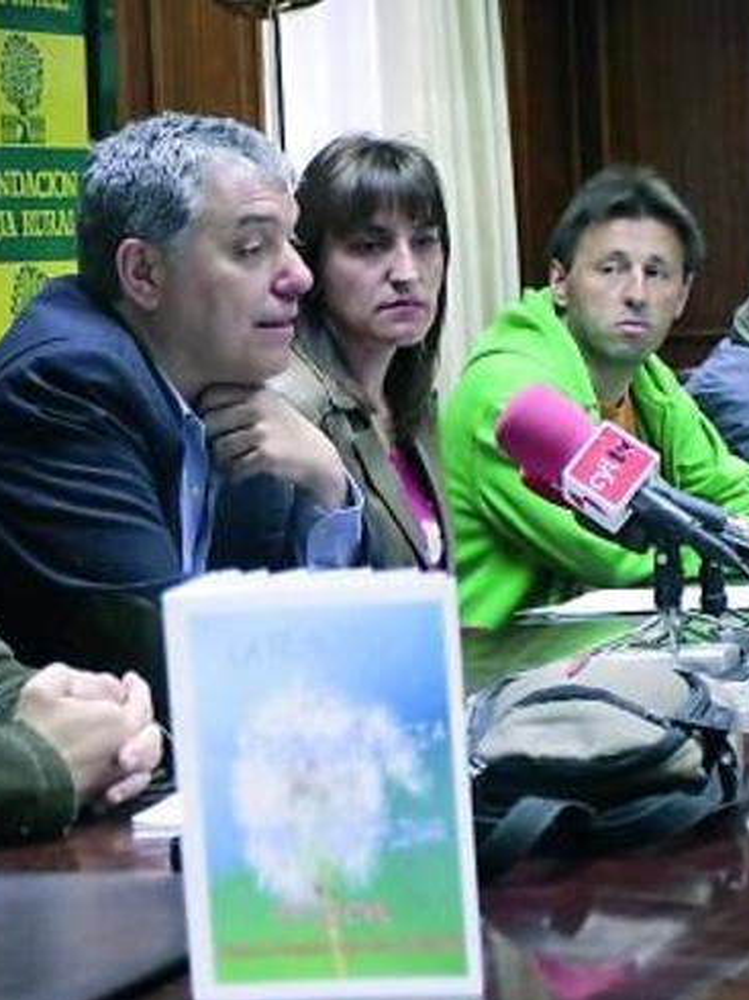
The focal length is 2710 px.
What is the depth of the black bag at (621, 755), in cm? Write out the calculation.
Edge pixels: (472, 783), (737, 721)
Actual size ≈ 18.7 cm
Size in the image = √((737 − 472)² + (783 − 721)²) = 272 px
Distance from the camera = focal length × actual size / size in the image = 2710 × 18.7 / 272 = 186.3 cm
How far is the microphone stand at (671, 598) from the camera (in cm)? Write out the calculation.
Edge pixels: (676, 544), (671, 653)
Actual size ≈ 10.8 cm
Size in the image = √((676 − 671)² + (653 − 544)²) = 109 px
Distance from the camera = focal length × actual size / size in the image = 2710 × 10.8 / 109 = 268.5 cm
